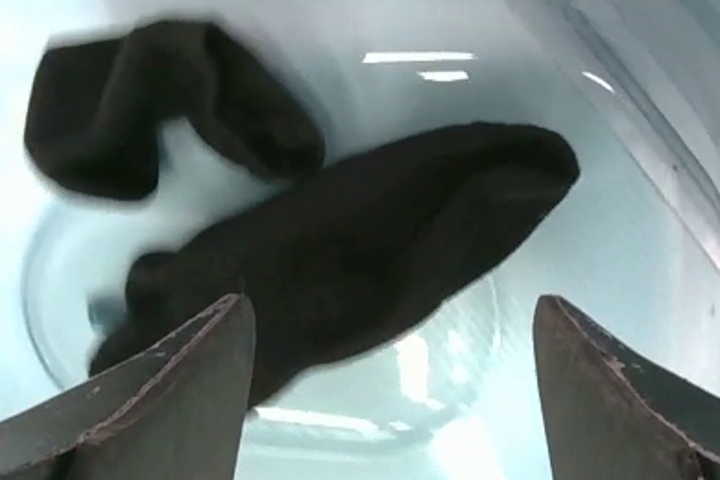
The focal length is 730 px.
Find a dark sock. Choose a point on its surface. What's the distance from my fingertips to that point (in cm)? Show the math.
Where the fingertips would meet: pixel (393, 305), depth: about 14.9 cm
Dark sock: pixel (102, 95), depth: about 21.4 cm
Ahead = object depth - fingertip depth = 21.4 - 14.9 = 6.5 cm
Right of the fingertips: about -8.8 cm
Down from the fingertips: about -5.4 cm
Straight-line distance = sqrt(ahead^2 + right^2 + down^2) = sqrt(6.5^2 + (-8.8)^2 + (-5.4)^2) = 12.2 cm
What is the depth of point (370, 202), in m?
0.218
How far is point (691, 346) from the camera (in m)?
0.231
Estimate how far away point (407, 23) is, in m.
0.232
